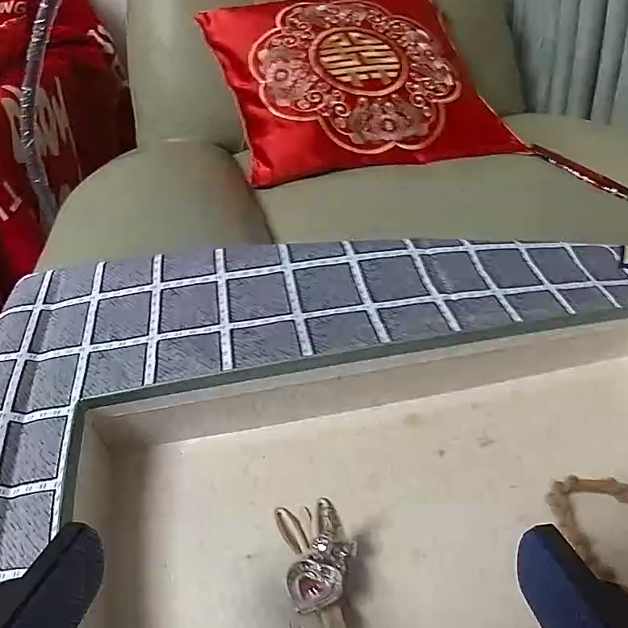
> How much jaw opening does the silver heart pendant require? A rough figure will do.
Maybe 2 centimeters.
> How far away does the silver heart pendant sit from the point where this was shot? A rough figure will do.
It's about 16 centimeters away.
